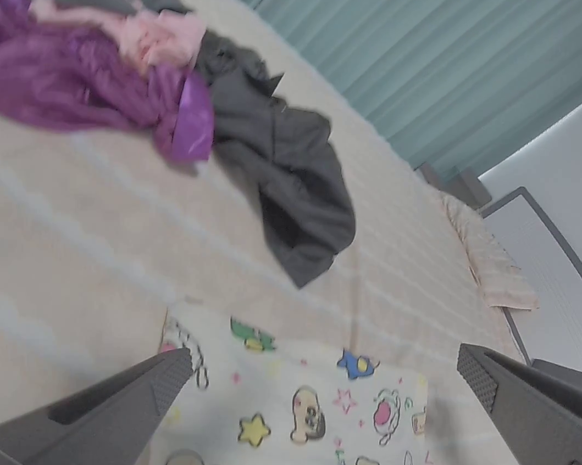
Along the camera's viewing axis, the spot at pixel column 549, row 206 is 116.9 cm out.
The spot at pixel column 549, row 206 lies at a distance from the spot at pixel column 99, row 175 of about 182.8 cm.
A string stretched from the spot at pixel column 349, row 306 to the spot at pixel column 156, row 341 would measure 25.1 cm.
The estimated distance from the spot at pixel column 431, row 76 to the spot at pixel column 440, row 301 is 123.9 cm.
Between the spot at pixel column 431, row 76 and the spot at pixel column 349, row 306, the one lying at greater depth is the spot at pixel column 431, row 76.
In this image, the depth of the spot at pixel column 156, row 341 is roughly 19.4 cm.
